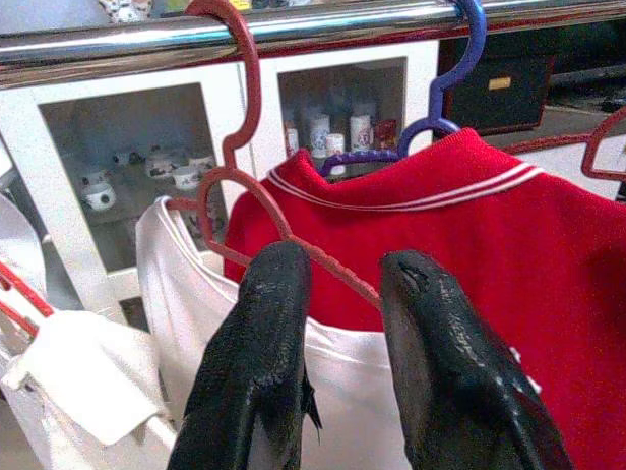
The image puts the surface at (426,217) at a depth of 245 mm.
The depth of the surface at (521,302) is 226 mm.
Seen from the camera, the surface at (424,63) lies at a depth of 770 mm.
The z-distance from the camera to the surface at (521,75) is 856 mm.
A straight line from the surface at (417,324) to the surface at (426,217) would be 183 mm long.
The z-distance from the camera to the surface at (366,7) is 187 mm.
